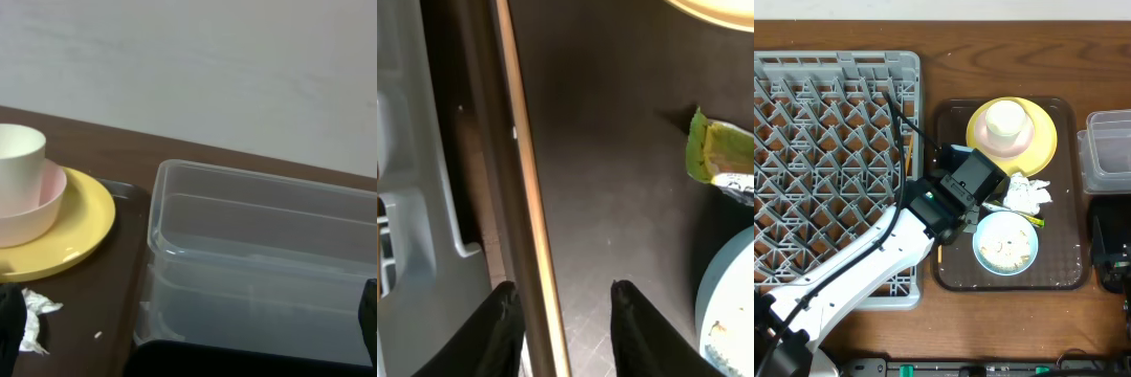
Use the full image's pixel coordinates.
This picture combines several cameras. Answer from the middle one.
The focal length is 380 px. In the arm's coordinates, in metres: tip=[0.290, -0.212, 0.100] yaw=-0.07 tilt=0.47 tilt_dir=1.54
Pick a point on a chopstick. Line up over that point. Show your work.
Chopstick: at (524, 166)
Going straight down, the gripper lands at: (563, 234)
Gap right in the image ≈ -0.021 m
Gap up in the image ≈ 0.036 m
Image right, in the arm's axes = (cos(yaw), sin(yaw)) = (cos(-0.07), sin(-0.07)) = (0.998, -0.070)
Image up, in the arm's axes = (-sin(yaw), cos(yaw)) = (0.070, 0.998)
Move = gap right * image right + gap up * image up = -0.021 * (0.998, -0.070) + 0.036 * (0.070, 0.998) = (-0.018, 0.037) m
New position = tip + move = (0.290, -0.212) + (-0.018, 0.037) = (0.272, -0.175) m
Length of the move = sqrt((-0.018)^2 + 0.037^2) = 0.041 m
Lined up before the move (within 0.02 m)? 0.041 >= 0.02, so no
